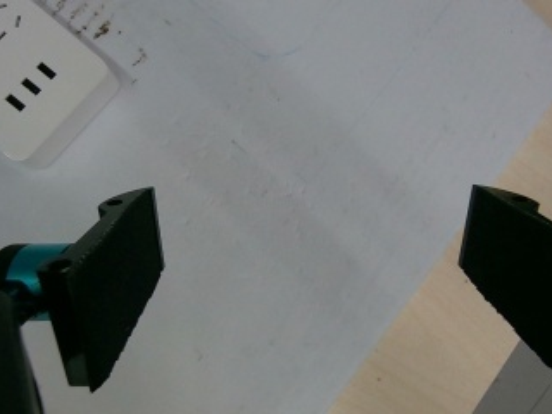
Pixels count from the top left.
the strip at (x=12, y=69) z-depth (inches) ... 9
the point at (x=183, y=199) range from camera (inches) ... 11
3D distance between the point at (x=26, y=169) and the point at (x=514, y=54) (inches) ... 16
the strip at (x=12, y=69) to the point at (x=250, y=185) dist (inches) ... 7
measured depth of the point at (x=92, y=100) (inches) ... 10
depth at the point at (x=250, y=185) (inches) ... 11
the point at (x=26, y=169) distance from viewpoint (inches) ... 10
